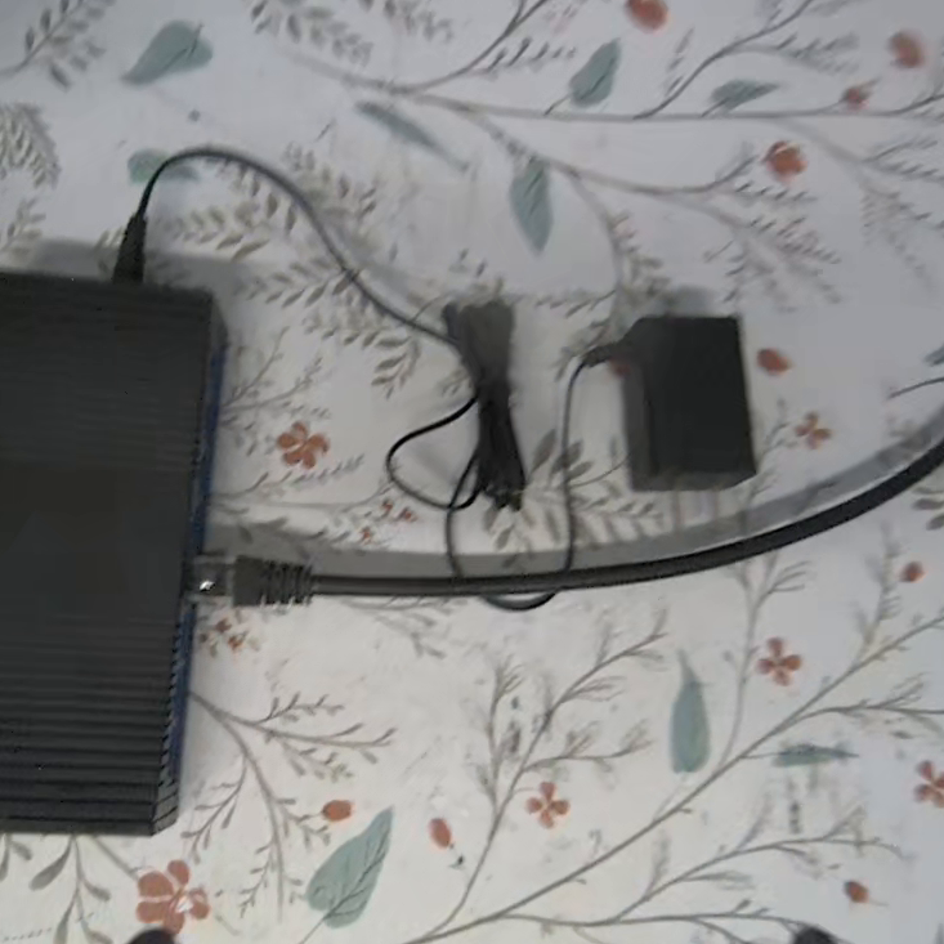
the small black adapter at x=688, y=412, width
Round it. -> 4 centimeters.
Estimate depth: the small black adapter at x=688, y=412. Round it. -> 27 centimeters.
